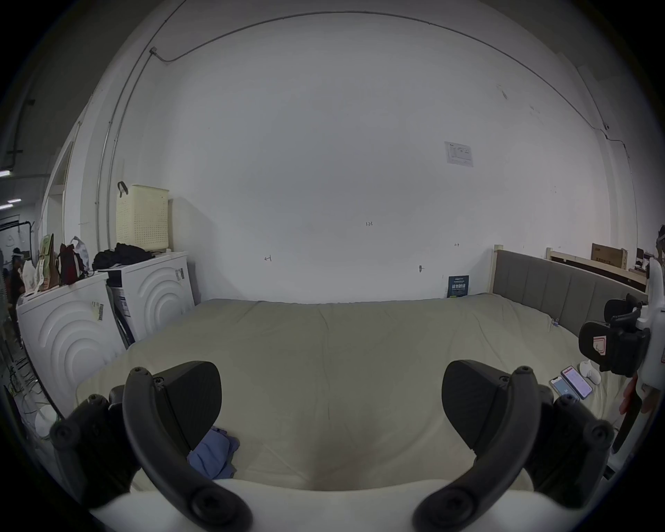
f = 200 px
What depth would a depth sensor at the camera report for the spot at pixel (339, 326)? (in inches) 33.8
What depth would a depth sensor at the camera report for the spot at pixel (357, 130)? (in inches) 41.2
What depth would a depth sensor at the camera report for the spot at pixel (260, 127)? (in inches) 41.6
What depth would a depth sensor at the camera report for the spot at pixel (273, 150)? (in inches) 43.1
